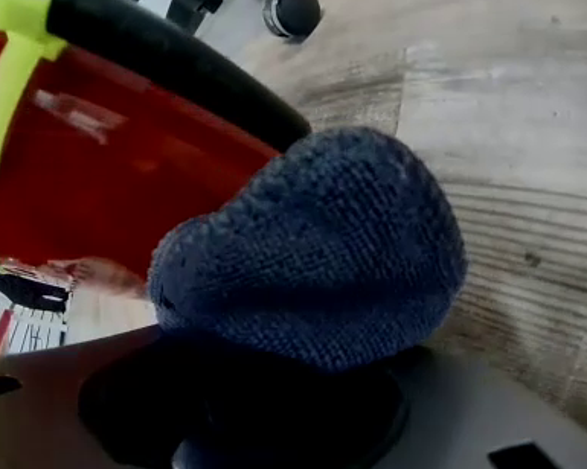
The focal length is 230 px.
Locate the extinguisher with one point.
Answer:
(81, 172)

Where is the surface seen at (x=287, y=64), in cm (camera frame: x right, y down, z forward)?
(0.0, -19.9, 22.9)

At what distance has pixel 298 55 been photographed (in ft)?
0.72

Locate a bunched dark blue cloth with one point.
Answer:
(319, 244)

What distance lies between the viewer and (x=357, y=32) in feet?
0.55

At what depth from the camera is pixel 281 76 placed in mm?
232

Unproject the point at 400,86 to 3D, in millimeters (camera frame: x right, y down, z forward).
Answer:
(76, -96, 133)

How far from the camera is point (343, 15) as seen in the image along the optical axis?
182 mm

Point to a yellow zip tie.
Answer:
[5,105]

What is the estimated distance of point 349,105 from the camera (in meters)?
0.16

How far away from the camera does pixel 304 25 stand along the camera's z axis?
0.660ft

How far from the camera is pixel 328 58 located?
0.604 ft

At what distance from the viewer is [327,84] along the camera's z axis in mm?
179
